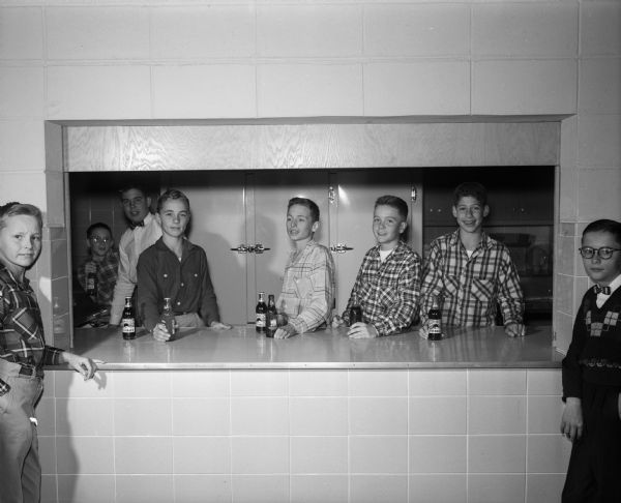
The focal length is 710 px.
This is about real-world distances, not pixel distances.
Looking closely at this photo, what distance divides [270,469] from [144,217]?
7.63 feet

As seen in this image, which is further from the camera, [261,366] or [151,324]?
[151,324]

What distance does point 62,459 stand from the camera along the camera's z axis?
2852mm

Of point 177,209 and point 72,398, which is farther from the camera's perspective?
point 177,209

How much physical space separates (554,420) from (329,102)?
1.55 meters

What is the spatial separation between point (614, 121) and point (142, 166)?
6.34ft

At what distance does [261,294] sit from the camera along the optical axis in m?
3.26

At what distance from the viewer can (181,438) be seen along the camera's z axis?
2.85m

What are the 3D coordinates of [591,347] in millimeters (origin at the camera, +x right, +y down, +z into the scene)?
(981, 334, 2463)

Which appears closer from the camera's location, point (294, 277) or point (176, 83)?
point (176, 83)

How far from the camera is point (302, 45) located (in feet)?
9.28

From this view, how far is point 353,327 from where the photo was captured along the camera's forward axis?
3.19 m

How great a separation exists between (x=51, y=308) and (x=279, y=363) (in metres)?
0.98

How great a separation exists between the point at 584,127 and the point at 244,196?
335 centimetres

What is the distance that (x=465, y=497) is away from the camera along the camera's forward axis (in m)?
2.84

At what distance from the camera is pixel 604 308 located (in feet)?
8.02

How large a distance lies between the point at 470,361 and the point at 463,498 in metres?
0.56

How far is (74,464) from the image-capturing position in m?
2.85

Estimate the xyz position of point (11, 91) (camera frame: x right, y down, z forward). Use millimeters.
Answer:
(-1198, -642, 2830)

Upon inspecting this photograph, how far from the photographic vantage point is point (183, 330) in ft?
11.3

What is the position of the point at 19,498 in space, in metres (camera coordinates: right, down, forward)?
(-0.99, 0.84, 2.39)
